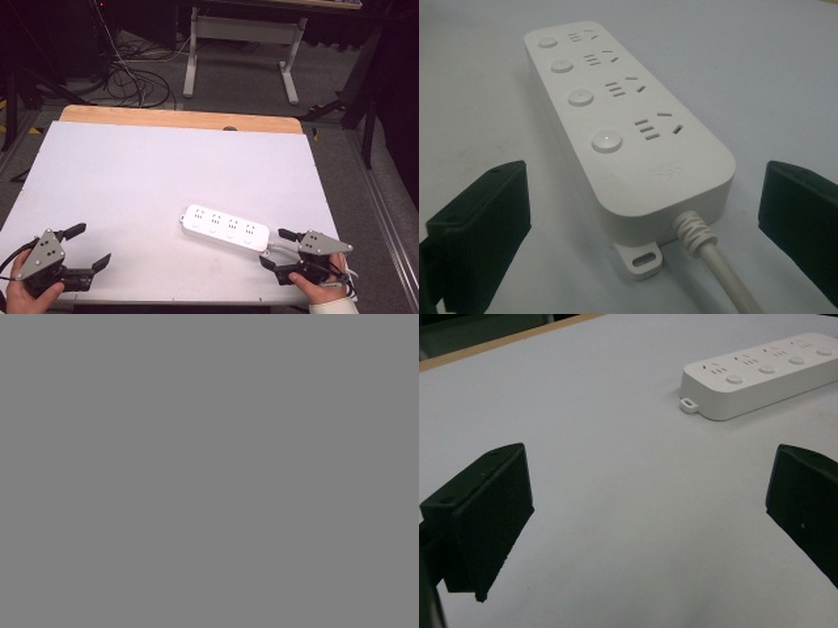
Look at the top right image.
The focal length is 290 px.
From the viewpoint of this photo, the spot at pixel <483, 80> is 24.0 cm away.
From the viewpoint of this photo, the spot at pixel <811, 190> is 7.8 cm away.
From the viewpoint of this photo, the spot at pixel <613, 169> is 12.9 cm away.
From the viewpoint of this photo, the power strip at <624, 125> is 15.0 cm away.
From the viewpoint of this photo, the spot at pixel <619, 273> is 12.7 cm away.
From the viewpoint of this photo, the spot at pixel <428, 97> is 22.2 cm away.
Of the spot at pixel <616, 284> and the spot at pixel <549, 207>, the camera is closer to the spot at pixel <616, 284>.
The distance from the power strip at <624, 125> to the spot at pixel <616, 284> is 7.7 cm.
